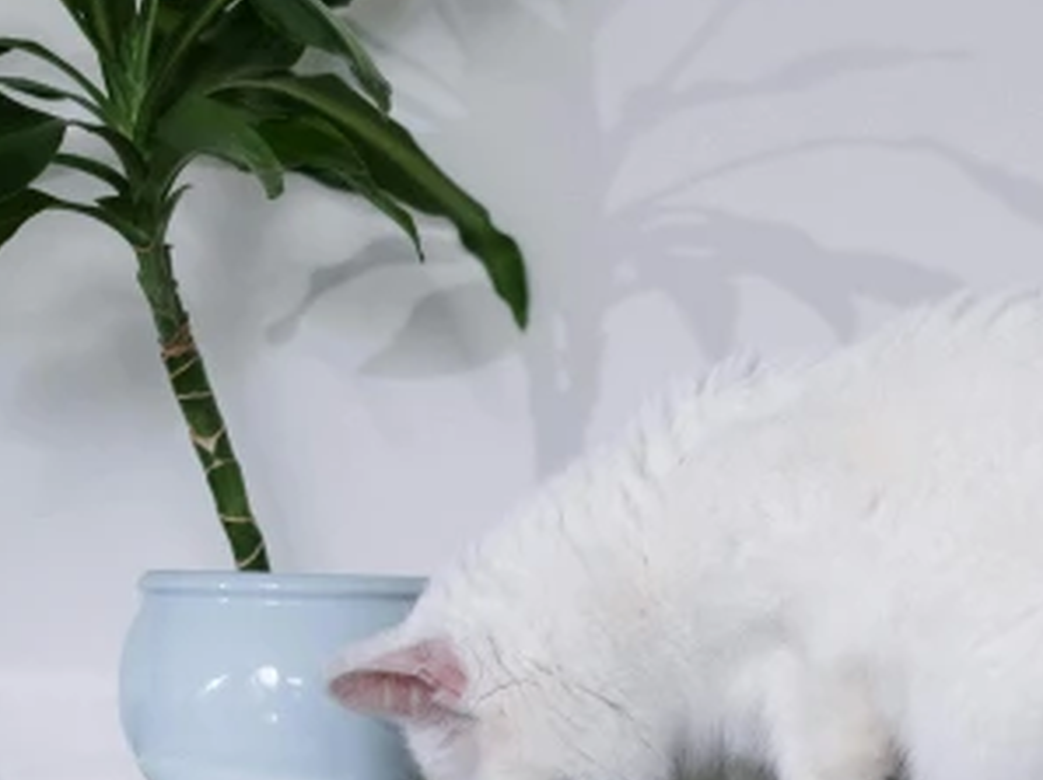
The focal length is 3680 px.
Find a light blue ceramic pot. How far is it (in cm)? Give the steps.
Location: (260, 690)
Endpoints: (127, 648), (400, 739)
Span in the image = sqrt((400 - 127)**2 + (739 - 648)**2) = 288 px
Actual span ~ 10.3 cm
Depth = focal length * actual span / span in the image = 3680 * 10.3 / 288 = 131.6 cm
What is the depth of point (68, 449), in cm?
155.1
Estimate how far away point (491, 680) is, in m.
1.261
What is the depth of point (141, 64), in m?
1.367
